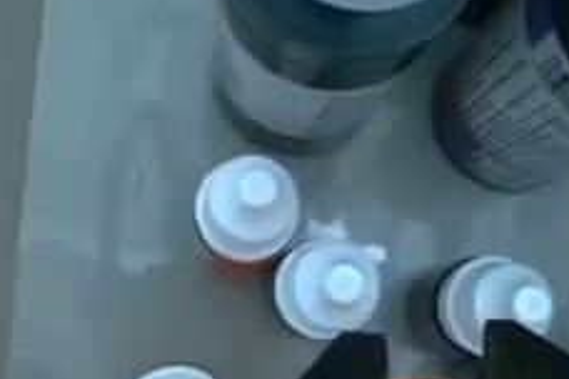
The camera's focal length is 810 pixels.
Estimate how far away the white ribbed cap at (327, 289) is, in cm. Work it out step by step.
Actual size ≈ 1.7 cm
Edges: (275, 289), (378, 289)
Apparent size = 378 - 275 = 103 px
Depth = focal length * actual size / apparent size = 810 * 1.7 / 103 = 13.4 cm
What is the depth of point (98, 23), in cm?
16.8
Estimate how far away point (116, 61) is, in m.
0.17
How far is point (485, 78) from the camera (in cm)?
14.1
